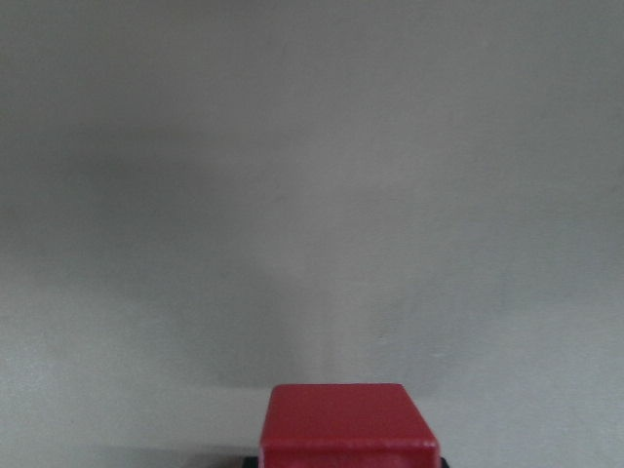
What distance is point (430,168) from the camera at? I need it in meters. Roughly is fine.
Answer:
0.22 m
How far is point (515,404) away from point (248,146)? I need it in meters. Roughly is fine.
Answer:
0.18 m
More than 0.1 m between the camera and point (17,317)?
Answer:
Yep
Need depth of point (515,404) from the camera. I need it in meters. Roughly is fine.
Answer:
0.23 m
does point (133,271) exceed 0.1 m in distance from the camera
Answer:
Yep
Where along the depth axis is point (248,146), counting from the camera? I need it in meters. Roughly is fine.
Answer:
0.22 m
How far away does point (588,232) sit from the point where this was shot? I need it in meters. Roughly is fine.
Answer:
0.22 m
